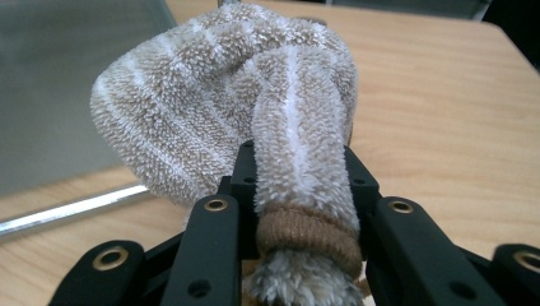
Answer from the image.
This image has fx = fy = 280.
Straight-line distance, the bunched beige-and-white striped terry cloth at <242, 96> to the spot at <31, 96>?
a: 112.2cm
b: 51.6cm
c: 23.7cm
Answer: c
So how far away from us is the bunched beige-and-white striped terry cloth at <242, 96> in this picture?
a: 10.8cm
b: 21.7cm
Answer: a
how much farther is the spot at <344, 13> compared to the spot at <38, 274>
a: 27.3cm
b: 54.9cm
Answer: a
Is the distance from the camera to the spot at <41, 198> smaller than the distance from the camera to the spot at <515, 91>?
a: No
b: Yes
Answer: b
